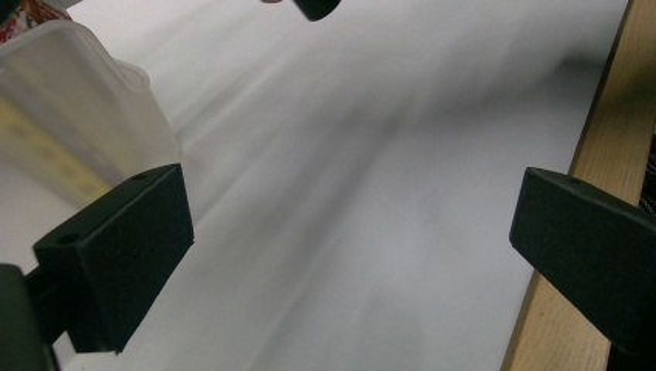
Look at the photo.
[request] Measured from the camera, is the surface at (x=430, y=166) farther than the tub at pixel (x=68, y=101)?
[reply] yes
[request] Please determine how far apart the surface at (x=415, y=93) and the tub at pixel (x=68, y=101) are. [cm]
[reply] 17.6 centimetres
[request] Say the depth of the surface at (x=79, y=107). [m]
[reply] 0.134 metres
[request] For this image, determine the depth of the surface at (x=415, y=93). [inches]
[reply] 8.2 inches
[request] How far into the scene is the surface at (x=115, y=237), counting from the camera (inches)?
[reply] 2.6 inches
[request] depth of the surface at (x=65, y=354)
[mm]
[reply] 125 millimetres
